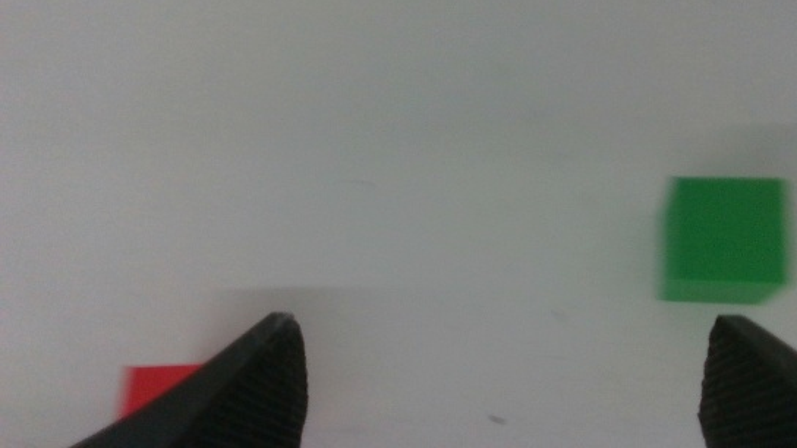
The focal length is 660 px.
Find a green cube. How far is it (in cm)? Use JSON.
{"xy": [724, 215], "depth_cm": 30.5}
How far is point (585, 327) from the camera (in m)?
0.345
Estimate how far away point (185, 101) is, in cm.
41.9
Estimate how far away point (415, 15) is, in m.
0.419
